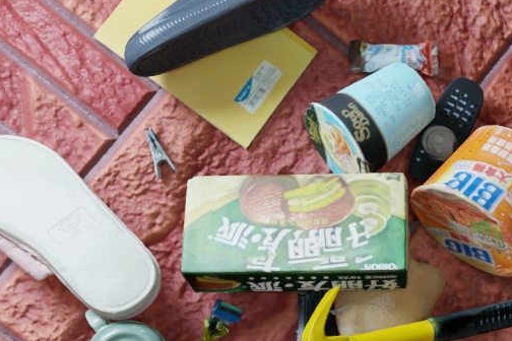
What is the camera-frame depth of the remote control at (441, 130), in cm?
109.6
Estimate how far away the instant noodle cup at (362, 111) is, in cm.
104.5
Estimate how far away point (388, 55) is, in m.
1.07
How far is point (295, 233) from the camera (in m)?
0.97
